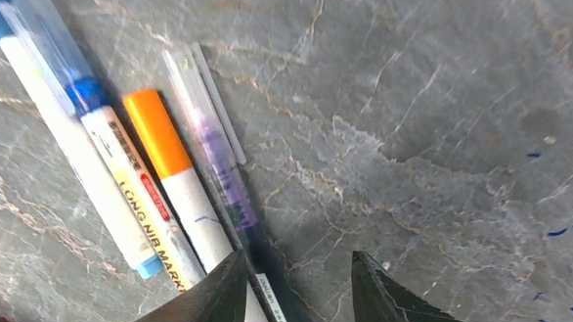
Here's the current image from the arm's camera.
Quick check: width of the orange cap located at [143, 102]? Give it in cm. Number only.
1.2
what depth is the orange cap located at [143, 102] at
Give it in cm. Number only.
14.3
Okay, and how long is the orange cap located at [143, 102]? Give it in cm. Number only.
3.0
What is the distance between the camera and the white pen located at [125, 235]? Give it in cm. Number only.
15.4
